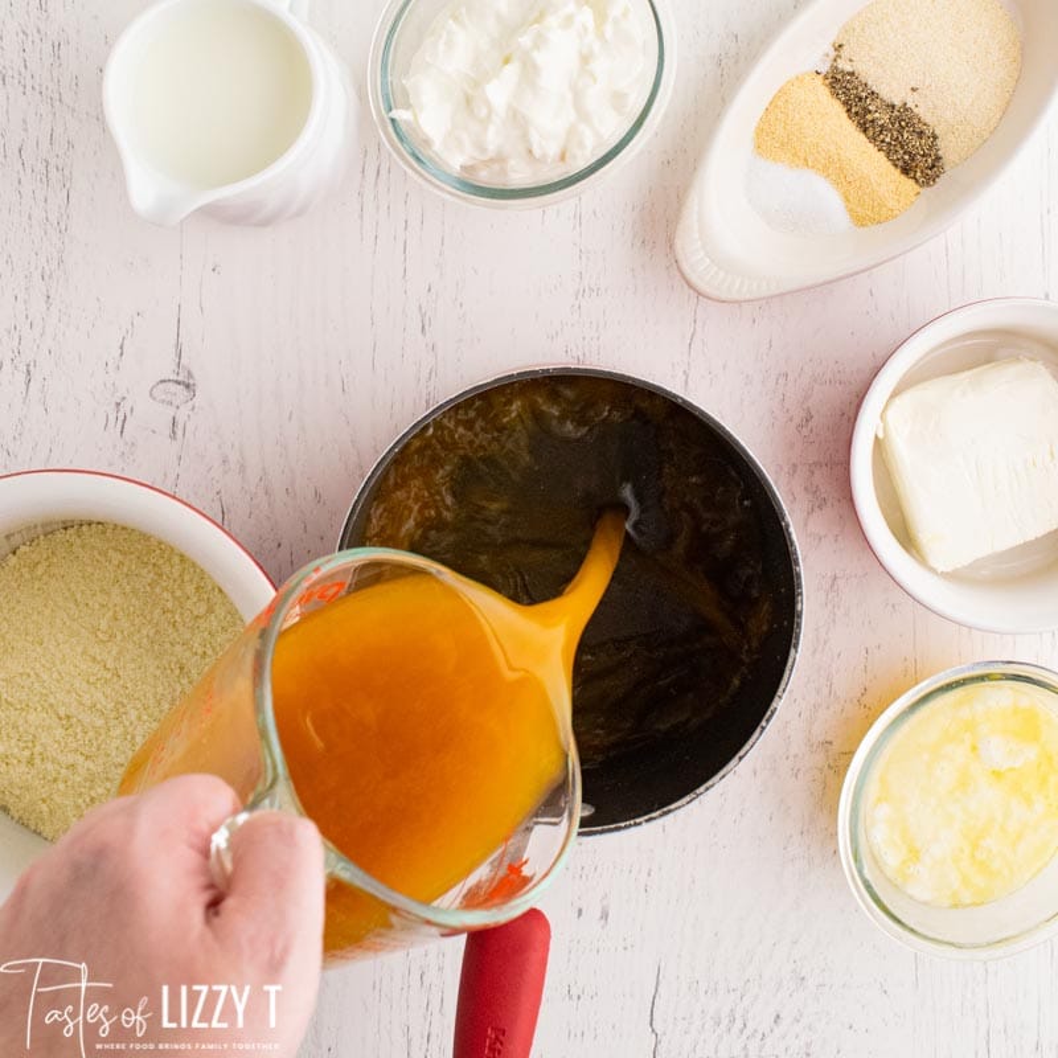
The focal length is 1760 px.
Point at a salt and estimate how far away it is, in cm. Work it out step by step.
Location: (795, 199)
Endpoints: (746, 173), (852, 229)
Size in pixels = sqrt((852 - 746)^2 + (229 - 173)^2) = 120 px
Physical size: about 5.1 cm
Distance = focal length * physical size / size in pixels = 1760 * 5.1 / 120 = 74.8 cm
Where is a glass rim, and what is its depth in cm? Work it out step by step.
Location: (290, 794)
Endpoints: (277, 593), (488, 926)
Size in pixels = sqrt((488 - 277)^2 + (926 - 593)^2) = 394 px
Physical size: about 11.8 cm
Distance = focal length * physical size / size in pixels = 1760 * 11.8 / 394 = 52.7 cm
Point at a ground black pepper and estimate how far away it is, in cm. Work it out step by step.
Location: (889, 126)
Endpoints: (829, 69), (940, 176)
Size in pixels = sqrt((940 - 829)^2 + (176 - 69)^2) = 154 px
Physical size: about 6.7 cm
Distance = focal length * physical size / size in pixels = 1760 * 6.7 / 154 = 76.6 cm
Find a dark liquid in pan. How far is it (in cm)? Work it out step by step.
Location: (667, 570)
Endpoints: (456, 404), (762, 713)
Size in pixels = sqrt((762 - 456)^2 + (713 - 404)^2) = 435 px
Physical size: about 17.8 cm
Distance = focal length * physical size / size in pixels = 1760 * 17.8 / 435 = 72.0 cm
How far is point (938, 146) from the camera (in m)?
0.761
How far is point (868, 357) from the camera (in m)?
0.770
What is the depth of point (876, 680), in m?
0.774
